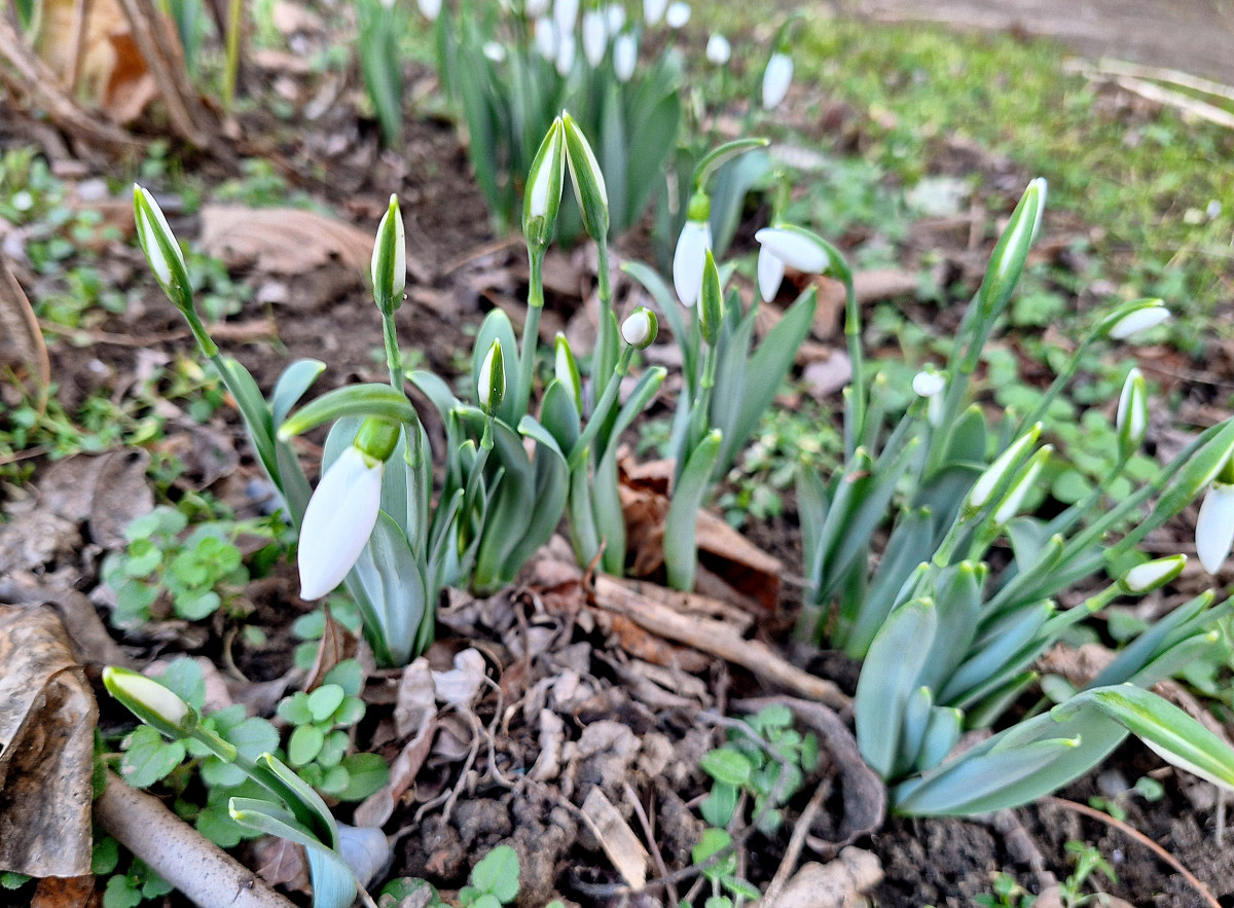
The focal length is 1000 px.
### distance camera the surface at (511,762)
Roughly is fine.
Approximately 0.19 metres

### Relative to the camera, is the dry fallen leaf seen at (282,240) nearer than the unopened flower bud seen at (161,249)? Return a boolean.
False

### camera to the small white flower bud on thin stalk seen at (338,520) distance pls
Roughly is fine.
Approximately 0.13 metres

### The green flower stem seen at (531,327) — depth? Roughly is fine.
Approximately 0.18 metres

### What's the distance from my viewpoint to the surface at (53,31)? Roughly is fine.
Approximately 0.33 metres

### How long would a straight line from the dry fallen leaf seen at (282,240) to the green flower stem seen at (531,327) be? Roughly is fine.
Approximately 0.15 metres

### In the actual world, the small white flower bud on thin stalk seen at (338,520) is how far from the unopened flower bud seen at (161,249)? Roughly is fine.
Approximately 0.05 metres

